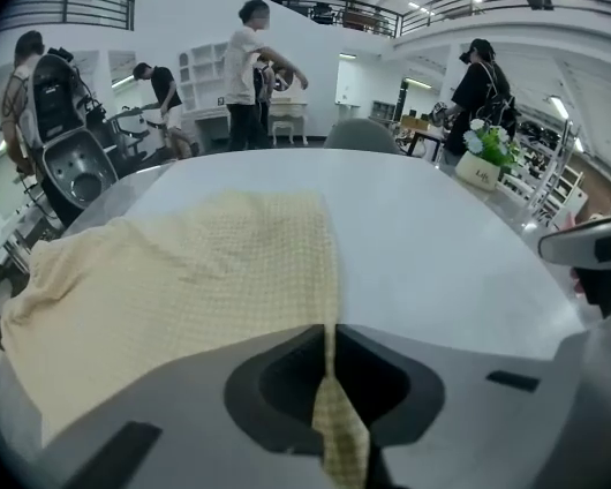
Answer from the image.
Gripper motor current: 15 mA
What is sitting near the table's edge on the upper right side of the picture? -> A pot of flowers with green leaves
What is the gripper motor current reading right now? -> 15 mA
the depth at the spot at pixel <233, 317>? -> 0.4ft
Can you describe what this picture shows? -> A gripper holds the edge of a pale yellow cloth on a white table, with several people standing in a large, bright room behind it.
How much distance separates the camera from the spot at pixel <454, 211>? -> 0.8ft
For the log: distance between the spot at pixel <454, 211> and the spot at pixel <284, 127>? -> 11.1ft
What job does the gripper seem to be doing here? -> Handling a cloth, perhaps folding it
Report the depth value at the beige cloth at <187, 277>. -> 0.5ft
